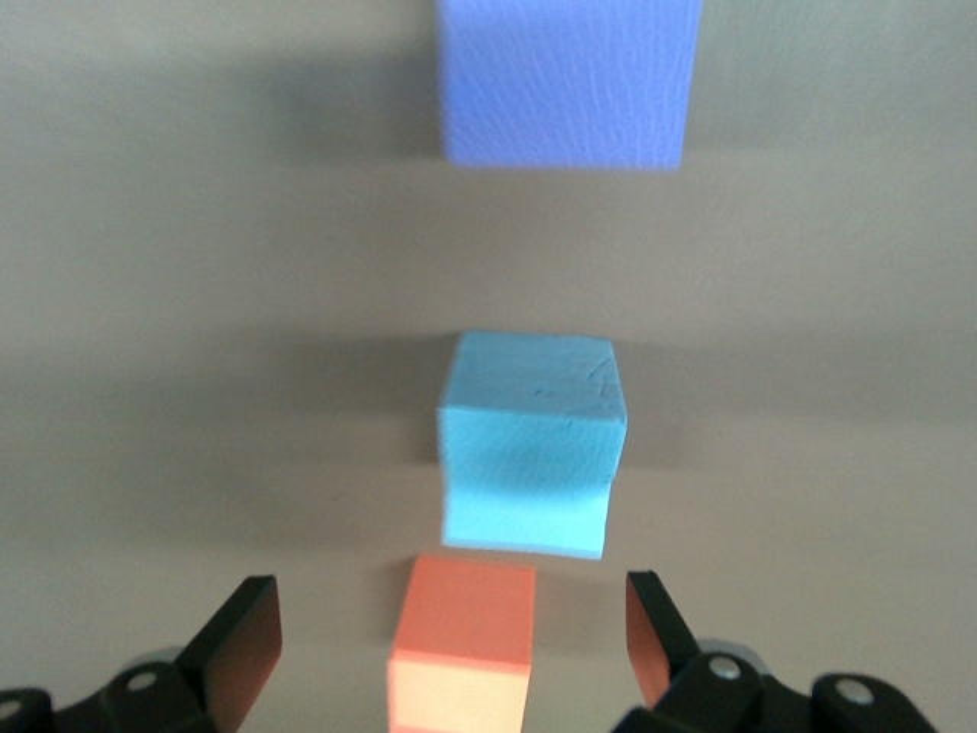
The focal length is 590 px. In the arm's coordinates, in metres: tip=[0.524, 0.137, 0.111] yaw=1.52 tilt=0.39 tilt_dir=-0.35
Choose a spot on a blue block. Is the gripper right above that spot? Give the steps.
Blue block: pixel (530, 416)
Going straight down, the gripper lands at: (474, 482)
Offset right in the picture ≈ 0.019 m
Offset up in the picture ≈ 0.027 m
Picture right, in the arm's axes = (cos(yaw), sin(yaw)) = (cos(1.52), sin(1.52)) = (0.051, 0.999)
Picture up, in the arm's axes = (-sin(yaw), cos(yaw)) = (-0.999, 0.051)
Move = offset right × picture right + offset up × picture up = 0.019 × (0.051, 0.999) + 0.027 × (-0.999, 0.051) = (-0.026, 0.020) m
Goal = tip + move = (0.524, 0.137) + (-0.026, 0.020) = (0.498, 0.157) m
Distance to move = √((-0.026)² + 0.020²) = 0.033 m
Lined up (within 0.02 m)? 0.033 ≥ 0.02, so no
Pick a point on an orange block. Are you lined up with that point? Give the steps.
Orange block: pixel (460, 665)
Going straight down, the gripper lands at: (474, 482)
Offset right in the picture ≈ -0.010 m
Offset up in the picture ≈ -0.110 m
Picture right, in the arm's axes = (cos(yaw), sin(yaw)) = (cos(1.52), sin(1.52)) = (0.051, 0.999)
Picture up, in the arm's axes = (-sin(yaw), cos(yaw)) = (-0.999, 0.051)
Move = offset right × picture right + offset up × picture up = -0.010 × (0.051, 0.999) + (-0.110) × (-0.999, 0.051) = (0.109, -0.016) m
Goal = tip + move = (0.524, 0.137) + (0.109, -0.016) = (0.633, 0.121) m
Distance to move = √(0.109² + (-0.016)²) = 0.110 m
Lined up (within 0.02 m)? 0.110 ≥ 0.02, so no
